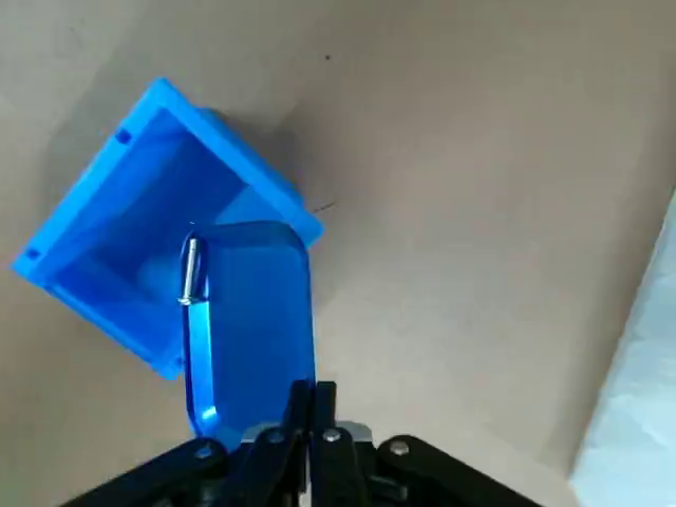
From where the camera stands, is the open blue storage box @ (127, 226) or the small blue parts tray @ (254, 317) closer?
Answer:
The small blue parts tray
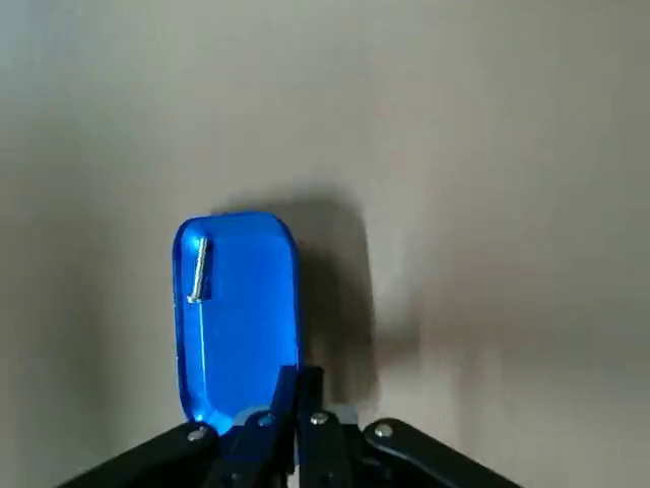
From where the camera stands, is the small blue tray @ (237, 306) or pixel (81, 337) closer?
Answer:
The small blue tray @ (237, 306)
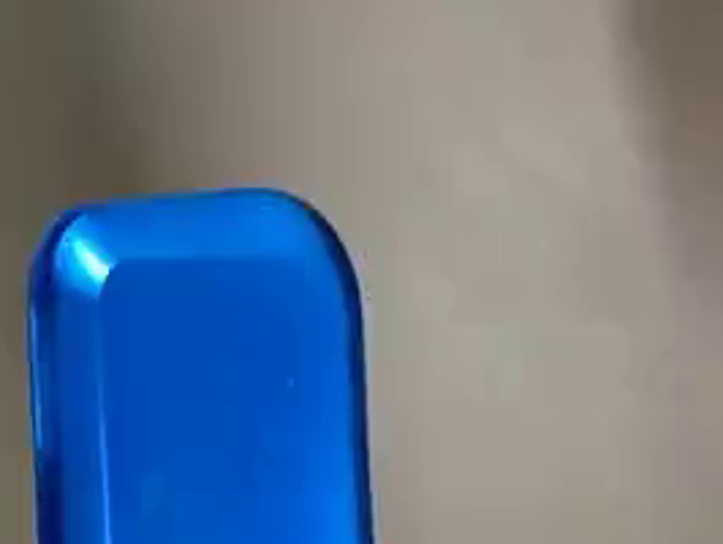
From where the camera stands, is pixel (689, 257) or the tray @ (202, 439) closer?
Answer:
The tray @ (202, 439)
